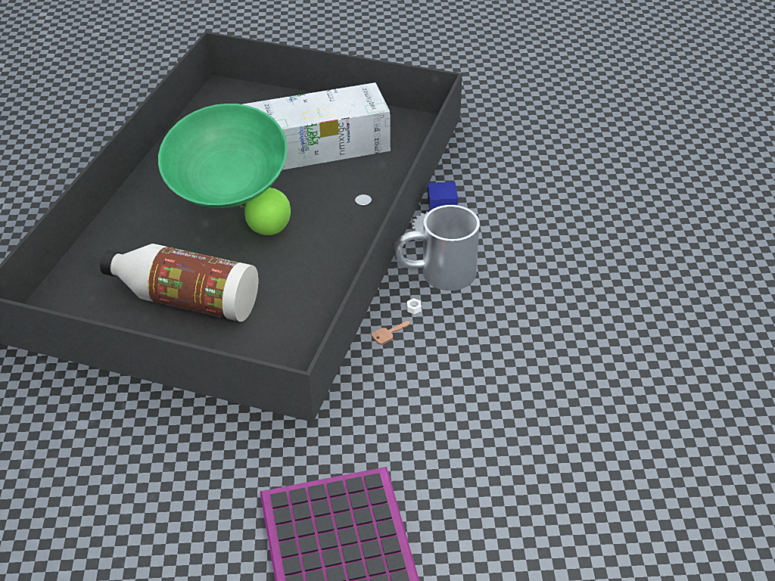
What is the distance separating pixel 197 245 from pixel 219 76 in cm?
39.6

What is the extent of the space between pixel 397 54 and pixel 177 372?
0.741m

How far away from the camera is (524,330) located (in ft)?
4.014

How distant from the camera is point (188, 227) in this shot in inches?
53.57

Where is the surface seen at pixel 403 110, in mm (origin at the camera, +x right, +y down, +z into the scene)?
(23, -266, 1550)

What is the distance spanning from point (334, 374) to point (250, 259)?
228 millimetres

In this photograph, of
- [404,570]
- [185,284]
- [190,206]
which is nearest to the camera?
[404,570]

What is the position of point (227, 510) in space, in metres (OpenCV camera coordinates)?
(-0.159, 0.219, 1.047)

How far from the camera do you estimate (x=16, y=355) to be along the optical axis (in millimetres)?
1203

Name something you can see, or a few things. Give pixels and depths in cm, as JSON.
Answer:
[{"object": "bowl", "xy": [222, 155], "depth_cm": 135.9}, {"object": "box", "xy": [331, 124], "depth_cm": 141.8}]

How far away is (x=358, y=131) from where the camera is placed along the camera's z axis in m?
1.438

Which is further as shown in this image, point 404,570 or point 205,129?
point 205,129

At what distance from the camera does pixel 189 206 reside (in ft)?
4.564

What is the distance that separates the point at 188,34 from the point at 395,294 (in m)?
0.705

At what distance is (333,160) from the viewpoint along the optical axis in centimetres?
145.9

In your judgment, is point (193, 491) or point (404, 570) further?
point (193, 491)

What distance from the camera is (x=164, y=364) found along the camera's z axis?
44.95 inches

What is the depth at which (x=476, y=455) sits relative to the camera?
109.2cm
